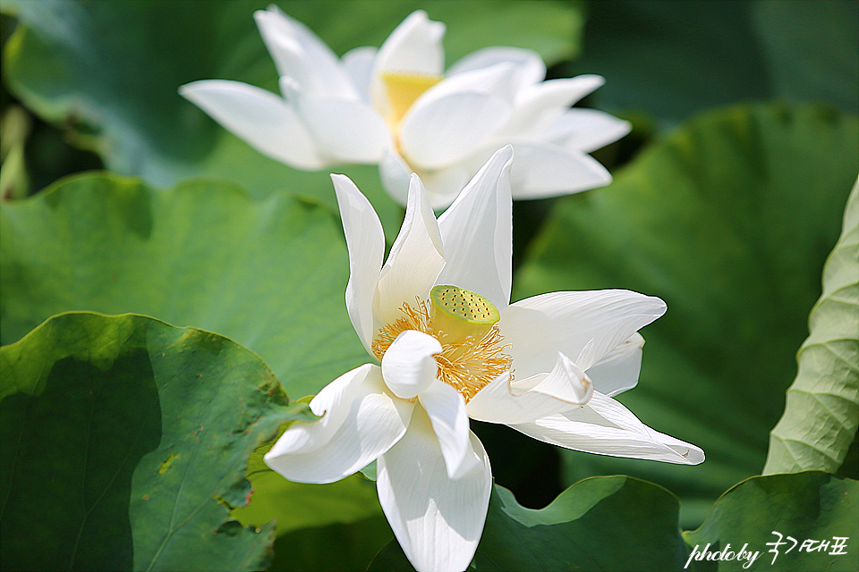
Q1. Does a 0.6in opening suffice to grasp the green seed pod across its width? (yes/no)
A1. no

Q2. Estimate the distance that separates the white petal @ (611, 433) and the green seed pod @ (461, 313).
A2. about 3.0in

